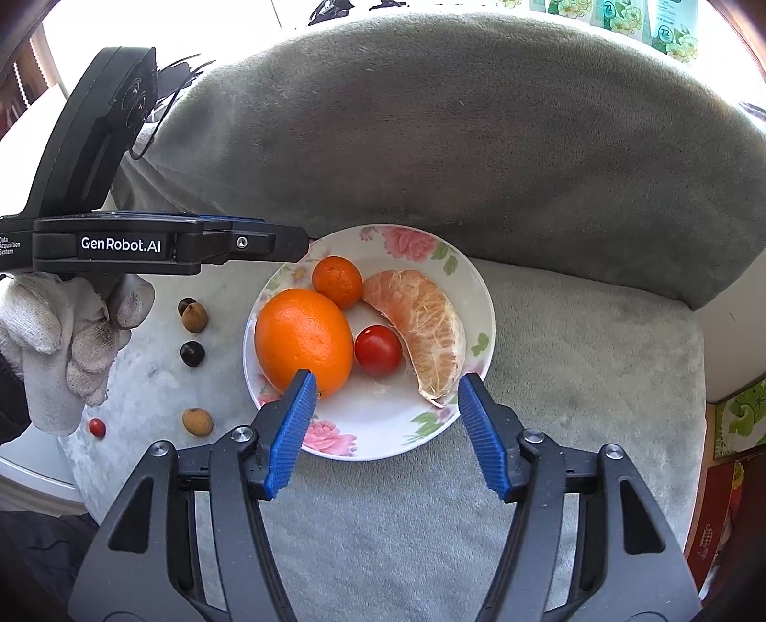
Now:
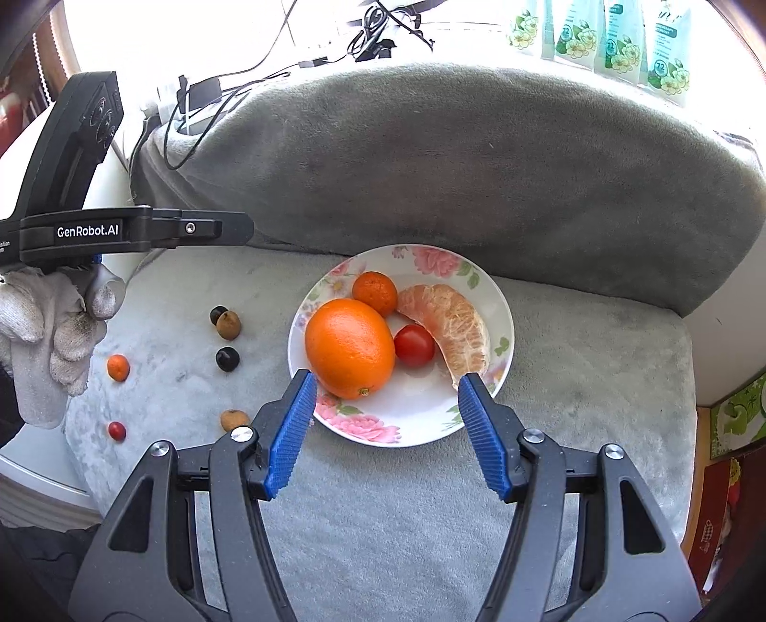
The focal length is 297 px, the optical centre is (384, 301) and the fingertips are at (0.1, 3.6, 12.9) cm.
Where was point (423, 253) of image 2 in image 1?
[394, 234]
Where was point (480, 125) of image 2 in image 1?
[446, 79]
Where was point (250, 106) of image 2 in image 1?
[200, 86]
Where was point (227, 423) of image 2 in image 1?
[188, 421]
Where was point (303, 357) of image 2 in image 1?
[254, 354]
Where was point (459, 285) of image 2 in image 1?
[432, 271]
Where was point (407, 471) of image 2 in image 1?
[369, 484]
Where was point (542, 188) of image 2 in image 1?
[528, 153]
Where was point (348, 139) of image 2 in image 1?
[297, 109]
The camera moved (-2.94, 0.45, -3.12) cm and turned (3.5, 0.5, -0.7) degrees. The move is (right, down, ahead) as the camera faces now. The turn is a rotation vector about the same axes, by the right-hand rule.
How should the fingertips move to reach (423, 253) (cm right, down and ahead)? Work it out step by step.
Same point in image 1: (394, 234)
Lens distortion: small
Corrected for the turn = (394, 234) rotated by (-3.5, -0.5, 0.7) degrees = (392, 253)
Shift in x = 392 − 423 = -31 px
Pixels from centre = 392 − 384 = 8 px
Depth = (focal length × move right − pixels from centre × move ahead) ÷ shift = (297 × (-2.94) − 8 × (-3.12)) ÷ (-31) = (-873.18 − (-24.96)) ÷ (-31) = -848.22 ÷ (-31) = 27.4 cm
Right of the camera = (x − centre x) × depth ÷ focal length = (423 − 384) × 27.4 ÷ 297 = 3.6 cm
Down from the camera = (y − centre y) × depth ÷ focal length = (253 − 301) × 27.4 ÷ 297 = -4.4 cm
From the fingertips = (right, down, depth) − fingertips = (3.6, -4.4, 27.4) − (0.1, 3.6, 12.9) = (3.5, -8.0, 14.5) cm
Between the fingers? no
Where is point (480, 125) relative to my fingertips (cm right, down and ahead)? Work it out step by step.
Same point in image 1: (446, 79)
Lens distortion: too large to triangulate
Depth ≈ 16.1 cm
Right of the camera ≈ 6.3 cm
Down from the camera ≈ -11.5 cm
From the fingertips = (right, down, depth) − fingertips = (6.3, -11.5, 16.1) − (0.1, 3.6, 12.9) = (6.2, -15.1, 3.2) cm
Between the fingers? no
